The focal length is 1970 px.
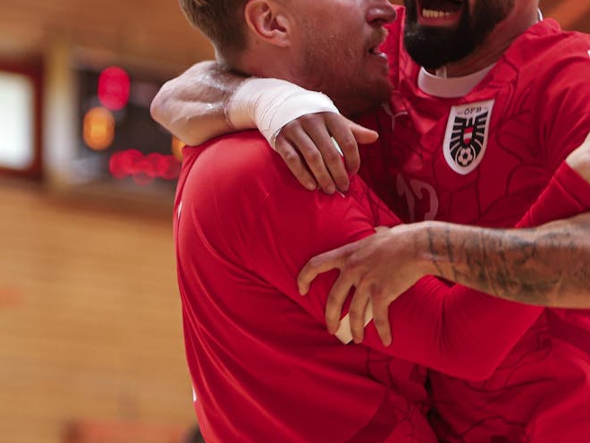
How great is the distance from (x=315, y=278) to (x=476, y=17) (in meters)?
0.79

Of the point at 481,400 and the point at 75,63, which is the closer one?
the point at 481,400

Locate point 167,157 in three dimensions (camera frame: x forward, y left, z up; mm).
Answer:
(19491, 1249, 633)

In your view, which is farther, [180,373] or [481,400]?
[180,373]

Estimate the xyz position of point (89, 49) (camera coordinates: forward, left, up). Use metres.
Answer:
(19.20, 1.98, 1.66)

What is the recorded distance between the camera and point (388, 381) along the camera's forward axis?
14.8ft

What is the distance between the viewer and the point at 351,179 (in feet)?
14.7

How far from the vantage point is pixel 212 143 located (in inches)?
184

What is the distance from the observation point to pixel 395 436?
4.45 meters

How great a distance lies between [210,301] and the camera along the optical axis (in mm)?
4564

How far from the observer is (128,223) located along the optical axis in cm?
1952

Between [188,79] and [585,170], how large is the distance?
46.2 inches

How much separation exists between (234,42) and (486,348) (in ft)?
3.46

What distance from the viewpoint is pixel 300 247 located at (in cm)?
437

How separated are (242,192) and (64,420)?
14.7 m

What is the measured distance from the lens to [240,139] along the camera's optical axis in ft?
14.9

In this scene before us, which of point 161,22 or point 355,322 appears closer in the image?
point 355,322

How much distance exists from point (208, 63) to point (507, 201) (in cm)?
98

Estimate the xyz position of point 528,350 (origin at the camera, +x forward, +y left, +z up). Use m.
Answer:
(4.47, -0.53, -0.29)

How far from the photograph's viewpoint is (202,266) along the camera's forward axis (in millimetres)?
4540

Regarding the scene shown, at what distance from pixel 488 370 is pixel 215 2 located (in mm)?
1142
